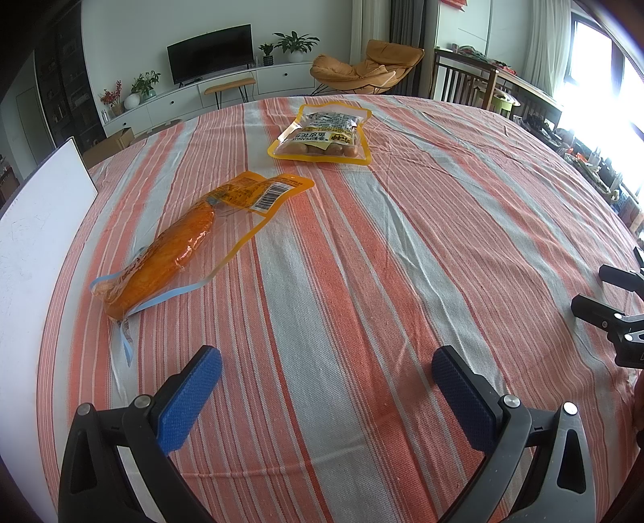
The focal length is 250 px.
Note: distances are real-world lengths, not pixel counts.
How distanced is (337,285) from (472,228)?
4.82 inches

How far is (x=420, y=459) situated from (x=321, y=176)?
21.4cm

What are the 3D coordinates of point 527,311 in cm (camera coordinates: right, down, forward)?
(13.6, 2.4, 12.5)

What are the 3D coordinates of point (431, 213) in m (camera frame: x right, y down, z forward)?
(0.082, -0.049, 0.177)

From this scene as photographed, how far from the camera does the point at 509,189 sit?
0.699ft

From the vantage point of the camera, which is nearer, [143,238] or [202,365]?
[202,365]

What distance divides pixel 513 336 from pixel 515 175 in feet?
0.821

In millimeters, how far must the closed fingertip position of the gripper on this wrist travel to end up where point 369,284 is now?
40

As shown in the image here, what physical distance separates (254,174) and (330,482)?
0.760 feet

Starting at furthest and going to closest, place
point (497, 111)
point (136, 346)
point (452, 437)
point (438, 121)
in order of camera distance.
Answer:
point (497, 111) → point (438, 121) → point (136, 346) → point (452, 437)

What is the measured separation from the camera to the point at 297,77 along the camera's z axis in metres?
1.922

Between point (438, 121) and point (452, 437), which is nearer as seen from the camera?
point (452, 437)

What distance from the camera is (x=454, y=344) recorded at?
11.6 cm

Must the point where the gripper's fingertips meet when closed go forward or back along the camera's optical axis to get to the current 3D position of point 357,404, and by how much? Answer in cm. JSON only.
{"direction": "back", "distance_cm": 3.0}

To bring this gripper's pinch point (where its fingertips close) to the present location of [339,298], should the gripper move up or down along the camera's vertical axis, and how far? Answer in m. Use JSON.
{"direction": "up", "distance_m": 0.023}

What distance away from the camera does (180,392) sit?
7.0 cm

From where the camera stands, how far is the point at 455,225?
0.558 feet

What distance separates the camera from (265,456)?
0.280 feet

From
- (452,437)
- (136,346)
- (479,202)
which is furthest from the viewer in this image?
(479,202)

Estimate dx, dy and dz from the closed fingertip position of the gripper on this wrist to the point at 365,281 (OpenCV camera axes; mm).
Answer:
(23, -32, 9)

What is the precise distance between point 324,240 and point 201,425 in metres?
0.129

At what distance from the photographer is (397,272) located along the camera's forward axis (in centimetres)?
14.4

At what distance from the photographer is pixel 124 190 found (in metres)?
0.218

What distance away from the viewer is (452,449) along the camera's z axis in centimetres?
8.4

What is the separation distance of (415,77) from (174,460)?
2.787 meters

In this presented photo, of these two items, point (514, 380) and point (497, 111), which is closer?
point (514, 380)

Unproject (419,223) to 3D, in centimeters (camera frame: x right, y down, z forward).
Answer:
(6.8, -3.8, 17.0)
